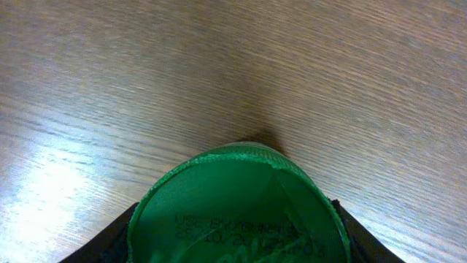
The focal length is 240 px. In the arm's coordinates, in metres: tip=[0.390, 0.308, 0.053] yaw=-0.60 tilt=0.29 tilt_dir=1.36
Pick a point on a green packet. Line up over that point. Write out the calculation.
Green packet: at (236, 208)
Spot straight below the gripper: (230, 217)
Offset right in the picture ≈ 0.005 m
Offset up in the picture ≈ 0.016 m
Picture right, in the arm's axes = (cos(yaw), sin(yaw)) = (cos(-0.60), sin(-0.60)) = (0.825, -0.565)
Picture up, in the arm's axes = (-sin(yaw), cos(yaw)) = (0.565, 0.825)
Move = offset right · picture right + offset up · picture up = 0.005 · (0.825, -0.565) + 0.016 · (0.565, 0.825) = (0.013, 0.010) m
Goal = tip + move = (0.390, 0.308) + (0.013, 0.010) = (0.403, 0.318) m
Length of the move = √(0.013² + 0.010²) = 0.016 m
Lined up before the move (within 0.02 m)? 0.016 < 0.02, so yes
